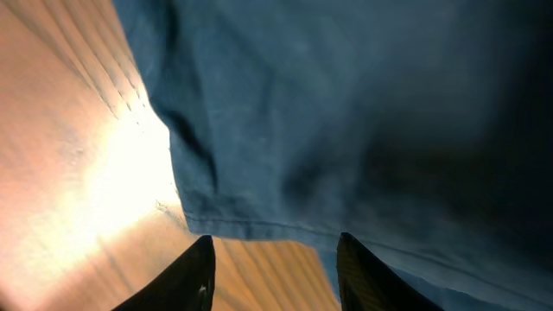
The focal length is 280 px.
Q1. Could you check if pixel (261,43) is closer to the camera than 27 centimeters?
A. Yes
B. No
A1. A

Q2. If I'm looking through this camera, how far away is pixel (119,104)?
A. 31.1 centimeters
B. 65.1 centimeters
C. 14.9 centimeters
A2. C

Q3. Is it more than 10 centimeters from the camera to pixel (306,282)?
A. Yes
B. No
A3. A

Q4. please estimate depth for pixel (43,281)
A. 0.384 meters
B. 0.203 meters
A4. B

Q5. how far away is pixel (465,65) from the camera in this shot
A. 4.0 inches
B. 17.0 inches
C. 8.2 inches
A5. A

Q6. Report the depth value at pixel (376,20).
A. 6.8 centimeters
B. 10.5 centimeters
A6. B

